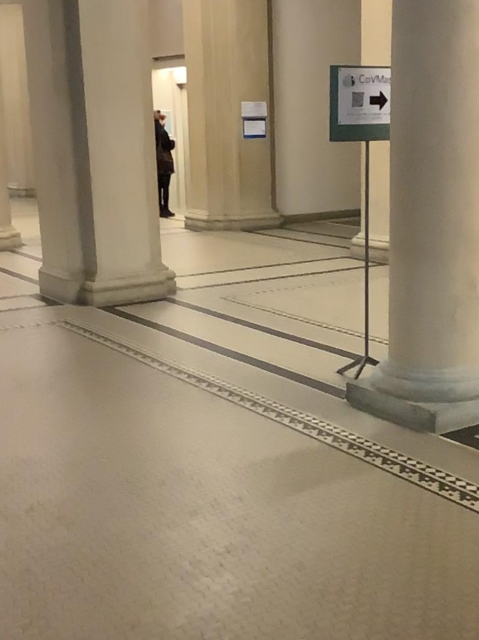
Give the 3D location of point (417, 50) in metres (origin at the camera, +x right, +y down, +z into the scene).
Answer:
(0.87, -1.31, 4.52)

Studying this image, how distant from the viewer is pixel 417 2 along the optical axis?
447 cm

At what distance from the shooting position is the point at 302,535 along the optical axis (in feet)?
11.5

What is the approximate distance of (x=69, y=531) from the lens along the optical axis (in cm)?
360

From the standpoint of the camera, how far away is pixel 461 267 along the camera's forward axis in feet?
15.3

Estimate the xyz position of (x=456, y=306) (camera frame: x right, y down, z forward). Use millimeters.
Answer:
(1108, -68, 4703)

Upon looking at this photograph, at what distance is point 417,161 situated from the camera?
468 centimetres

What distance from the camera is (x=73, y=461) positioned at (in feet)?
14.2

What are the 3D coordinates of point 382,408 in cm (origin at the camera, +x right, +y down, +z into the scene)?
(74, 46, 484)

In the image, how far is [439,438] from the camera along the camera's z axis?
14.7ft

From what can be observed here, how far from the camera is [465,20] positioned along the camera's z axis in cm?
440

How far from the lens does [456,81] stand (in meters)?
4.44
